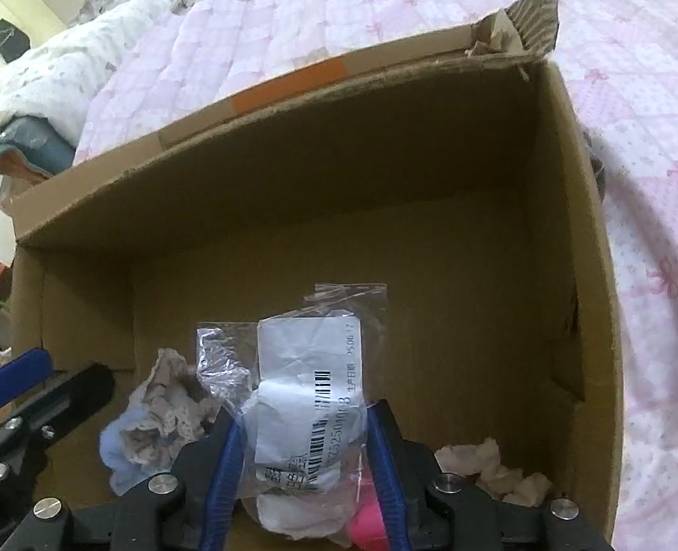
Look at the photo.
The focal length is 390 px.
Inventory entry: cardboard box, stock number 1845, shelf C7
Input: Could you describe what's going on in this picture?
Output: A gripper with blue-lined jaws is at a clear plastic packet with a white barcode label, over an open cardboard box. Some crumpled beige, light blue and pink items lie in the box. Pale pink patterned bedding is visible around it.
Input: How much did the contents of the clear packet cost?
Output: The photo can't tell me what the contents cost.
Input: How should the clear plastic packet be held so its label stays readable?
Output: Gently, without creasing the label.
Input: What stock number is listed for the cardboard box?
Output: The cardboard box is listed under stock number 1845.
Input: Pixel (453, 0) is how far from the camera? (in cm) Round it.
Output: 42
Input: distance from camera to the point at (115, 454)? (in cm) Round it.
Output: 18
